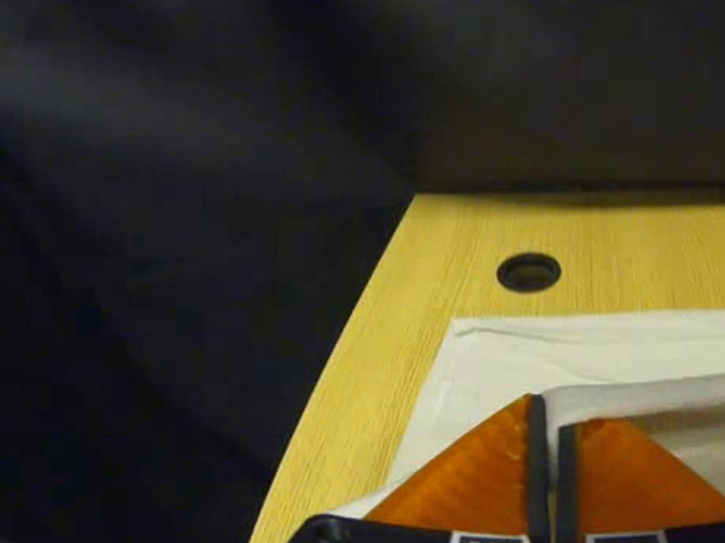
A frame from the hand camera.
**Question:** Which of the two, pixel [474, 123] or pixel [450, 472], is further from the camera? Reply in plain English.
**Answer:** Pixel [474, 123] is deeper.

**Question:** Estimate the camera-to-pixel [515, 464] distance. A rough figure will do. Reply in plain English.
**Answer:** Depth: 11 cm.

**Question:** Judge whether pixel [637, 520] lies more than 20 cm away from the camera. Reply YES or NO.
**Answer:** NO

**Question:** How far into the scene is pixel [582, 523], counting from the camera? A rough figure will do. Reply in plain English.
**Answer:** I'd say 8 cm.

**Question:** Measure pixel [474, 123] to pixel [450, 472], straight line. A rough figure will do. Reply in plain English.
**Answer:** My estimate is 43 cm.

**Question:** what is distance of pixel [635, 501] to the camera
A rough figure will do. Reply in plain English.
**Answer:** Close to 8 cm.

